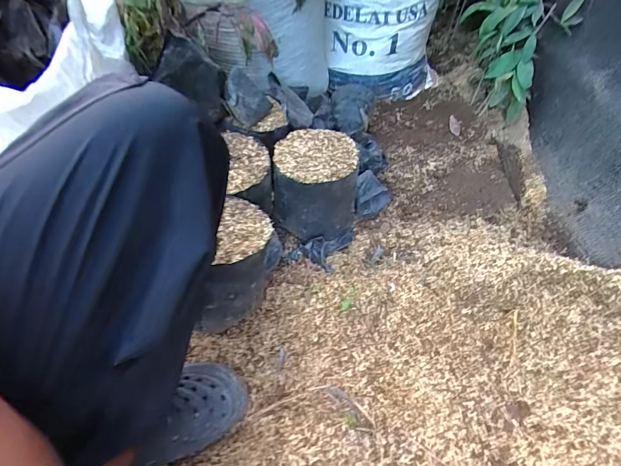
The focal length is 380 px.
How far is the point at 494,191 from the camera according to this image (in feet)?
3.33

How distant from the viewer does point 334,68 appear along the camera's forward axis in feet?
3.87

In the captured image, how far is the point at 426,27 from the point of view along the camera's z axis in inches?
48.76

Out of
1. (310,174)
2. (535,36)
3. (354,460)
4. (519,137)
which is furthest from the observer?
(519,137)

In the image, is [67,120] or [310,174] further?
[310,174]

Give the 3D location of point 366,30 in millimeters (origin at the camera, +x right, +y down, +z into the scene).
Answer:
(175, -638, 1184)

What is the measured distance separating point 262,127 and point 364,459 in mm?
604

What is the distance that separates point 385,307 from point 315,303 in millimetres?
122

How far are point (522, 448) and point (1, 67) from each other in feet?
3.76

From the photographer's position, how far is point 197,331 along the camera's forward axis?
608 millimetres

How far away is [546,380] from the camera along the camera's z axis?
620 millimetres

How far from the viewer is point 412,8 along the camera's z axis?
3.796 ft

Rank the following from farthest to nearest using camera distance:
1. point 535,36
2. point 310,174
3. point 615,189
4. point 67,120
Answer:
point 535,36 > point 615,189 > point 310,174 > point 67,120

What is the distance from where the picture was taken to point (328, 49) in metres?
1.13

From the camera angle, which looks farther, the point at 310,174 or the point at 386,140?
the point at 386,140

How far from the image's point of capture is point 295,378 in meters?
0.58

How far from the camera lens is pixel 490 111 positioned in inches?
47.93

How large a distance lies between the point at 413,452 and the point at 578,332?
1.131ft

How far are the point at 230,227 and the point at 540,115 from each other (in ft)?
3.45

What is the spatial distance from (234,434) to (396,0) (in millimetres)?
1225

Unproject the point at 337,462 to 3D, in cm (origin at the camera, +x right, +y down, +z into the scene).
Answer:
(3.6, 29.9, 49.0)

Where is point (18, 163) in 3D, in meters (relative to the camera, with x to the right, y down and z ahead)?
(-0.235, -0.056, 0.303)

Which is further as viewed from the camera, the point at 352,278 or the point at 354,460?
the point at 352,278
